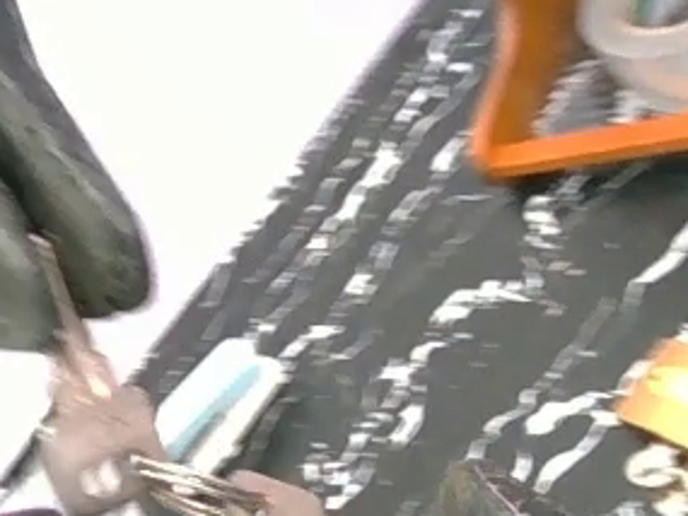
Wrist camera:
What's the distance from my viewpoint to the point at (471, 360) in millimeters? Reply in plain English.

The range from the camera to the point at (471, 360) is 581 mm.

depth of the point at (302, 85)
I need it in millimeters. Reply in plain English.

The point at (302, 85) appears at a camera distance of 842 mm.

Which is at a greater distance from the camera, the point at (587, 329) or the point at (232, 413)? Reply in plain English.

Out of the point at (587, 329) and the point at (232, 413), the one further from the camera is the point at (232, 413).

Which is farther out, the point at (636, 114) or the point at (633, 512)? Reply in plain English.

Ranking the point at (636, 114) and the point at (633, 512) by depth, the farther comes out as the point at (636, 114).

